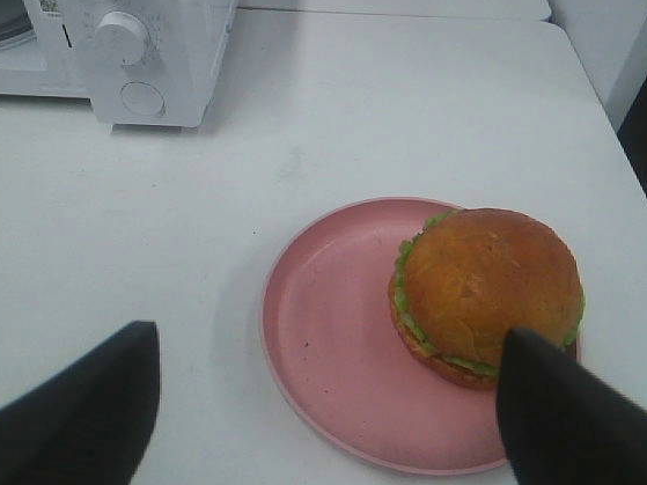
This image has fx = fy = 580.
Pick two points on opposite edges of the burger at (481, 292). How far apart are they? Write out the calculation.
Physical size: about 11.2 cm
Edges: (400, 335), (567, 249)
Size in the image = sqrt((567 - 400)^2 + (335 - 249)^2) = 188 px
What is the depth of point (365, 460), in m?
0.322
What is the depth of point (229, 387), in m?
0.368
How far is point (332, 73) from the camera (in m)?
0.607
